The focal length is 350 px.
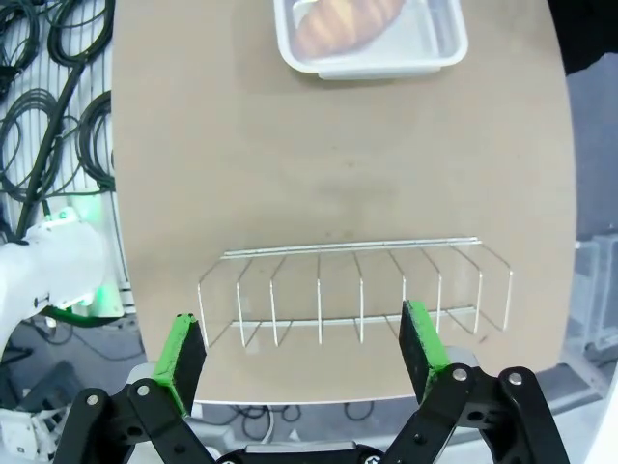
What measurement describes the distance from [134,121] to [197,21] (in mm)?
152

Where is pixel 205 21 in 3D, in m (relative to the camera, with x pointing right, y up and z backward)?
(-0.137, 0.274, -0.370)

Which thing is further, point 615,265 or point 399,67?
point 615,265

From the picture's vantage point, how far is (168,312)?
1.412ft

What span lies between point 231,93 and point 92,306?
0.515m

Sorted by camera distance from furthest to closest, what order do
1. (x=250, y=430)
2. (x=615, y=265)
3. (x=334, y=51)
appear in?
(x=250, y=430)
(x=615, y=265)
(x=334, y=51)

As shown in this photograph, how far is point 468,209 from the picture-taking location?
1.242 feet

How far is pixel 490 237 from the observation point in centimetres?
38.1

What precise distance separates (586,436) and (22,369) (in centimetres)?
346.0

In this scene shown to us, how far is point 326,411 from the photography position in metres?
1.586

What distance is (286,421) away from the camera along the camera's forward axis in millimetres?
1593

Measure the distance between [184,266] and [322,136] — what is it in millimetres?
229

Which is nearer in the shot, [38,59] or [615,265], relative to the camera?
[38,59]

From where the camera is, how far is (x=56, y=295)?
1.477 ft

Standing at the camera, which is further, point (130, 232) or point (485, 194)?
point (130, 232)

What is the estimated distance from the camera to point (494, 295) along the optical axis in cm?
39.2

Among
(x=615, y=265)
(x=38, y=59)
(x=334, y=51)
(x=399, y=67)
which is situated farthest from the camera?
(x=615, y=265)

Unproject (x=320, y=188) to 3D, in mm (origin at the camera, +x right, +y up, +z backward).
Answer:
(8, 57, -391)

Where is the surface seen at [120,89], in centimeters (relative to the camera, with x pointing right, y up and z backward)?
(-25.8, 19.9, -39.0)

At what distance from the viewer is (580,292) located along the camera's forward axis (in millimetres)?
1211

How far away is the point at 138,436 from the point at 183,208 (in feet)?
1.158

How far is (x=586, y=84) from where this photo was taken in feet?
3.635

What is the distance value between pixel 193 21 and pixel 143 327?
0.413 m
